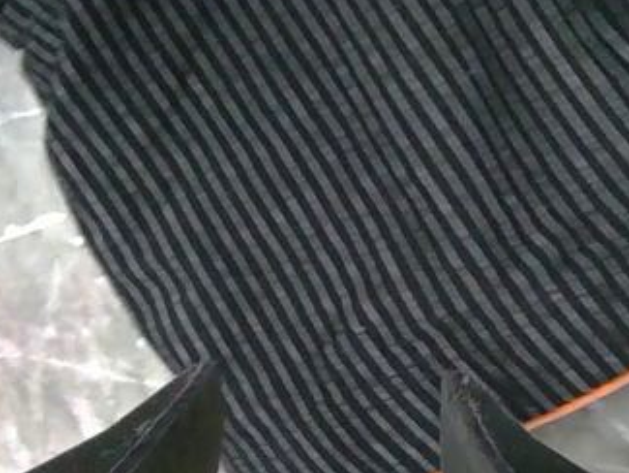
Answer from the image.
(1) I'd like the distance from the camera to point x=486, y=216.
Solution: 20.0 cm
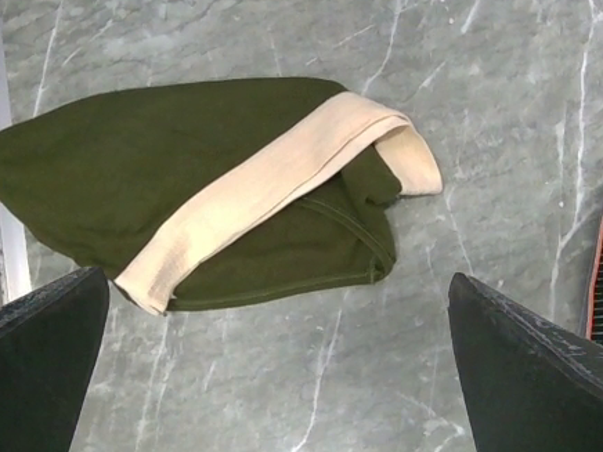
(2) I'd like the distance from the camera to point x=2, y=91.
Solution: 41.5 cm
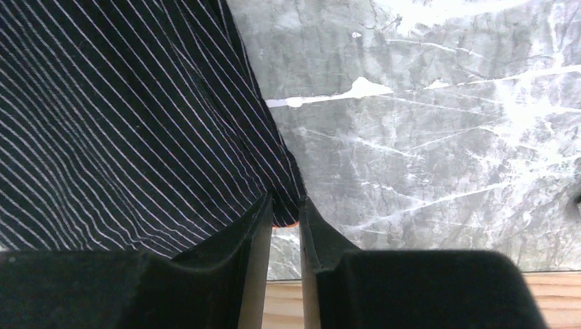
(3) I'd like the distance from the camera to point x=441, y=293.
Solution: 3.1 cm
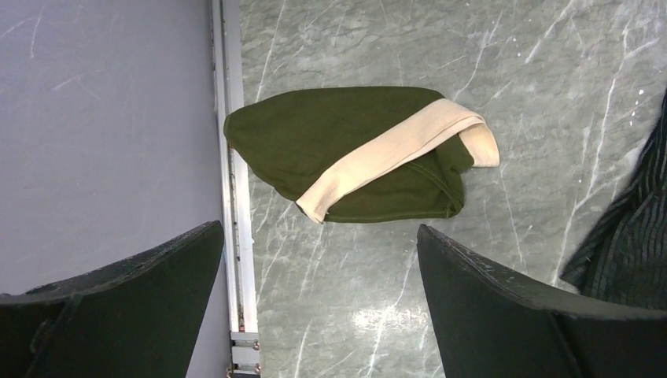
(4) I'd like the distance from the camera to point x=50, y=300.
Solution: 6.4 cm
